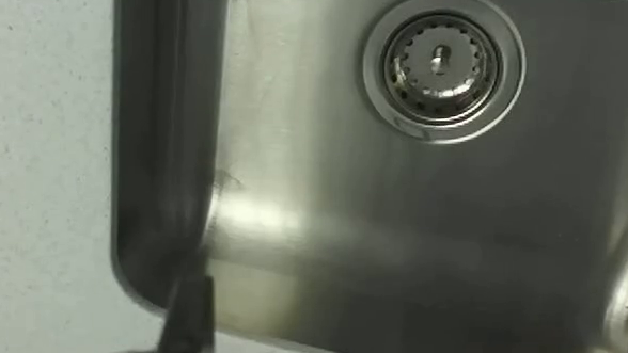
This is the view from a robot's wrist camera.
The 3D distance between pixel 241,174 and the sink at pixel 488,231 comes to 20.6 centimeters.
The sink at pixel 488,231 lies at roughly 63.2 centimeters from the camera.
In this image, the depth of pixel 230,66 is roughly 61.4 centimeters.
The estimated depth of pixel 425,172 from the camera is 62.4 centimeters.
distance from pixel 594,190 to pixel 230,66 is roughly 29.2 centimeters
The depth at pixel 245,105 is 62.7 centimeters.
